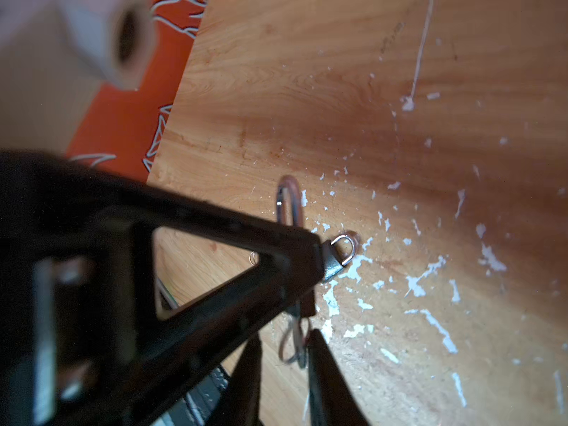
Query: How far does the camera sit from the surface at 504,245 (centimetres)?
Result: 16.9 cm
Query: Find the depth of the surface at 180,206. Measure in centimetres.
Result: 6.4 cm
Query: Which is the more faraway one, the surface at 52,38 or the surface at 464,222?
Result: The surface at 464,222
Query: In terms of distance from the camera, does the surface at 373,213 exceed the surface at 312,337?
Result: Yes
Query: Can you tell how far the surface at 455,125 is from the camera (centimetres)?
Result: 20.1 cm
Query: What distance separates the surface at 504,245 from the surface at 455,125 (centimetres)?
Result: 9.7 cm
